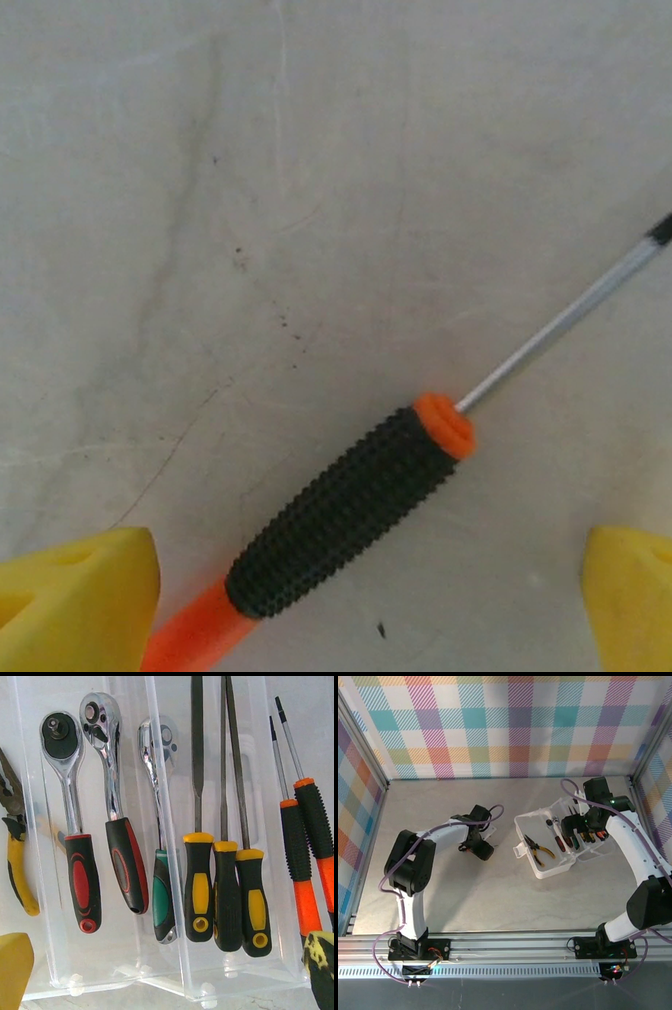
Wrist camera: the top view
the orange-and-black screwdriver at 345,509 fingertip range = 1.1cm
